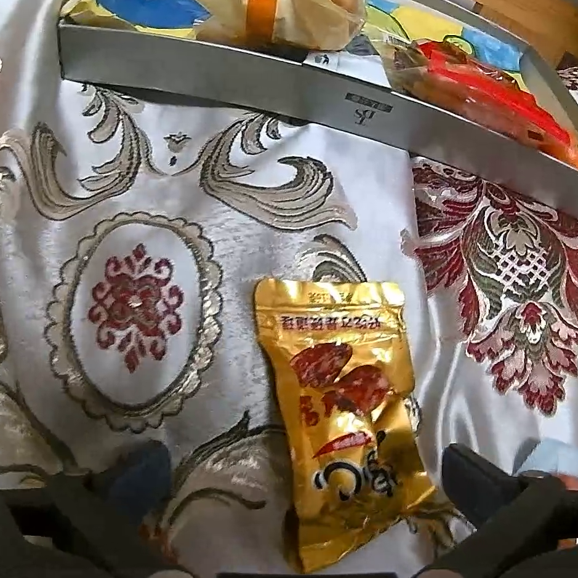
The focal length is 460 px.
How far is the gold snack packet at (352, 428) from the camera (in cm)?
17.1
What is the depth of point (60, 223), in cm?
15.7
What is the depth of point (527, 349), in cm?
20.4
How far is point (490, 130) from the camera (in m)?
0.207
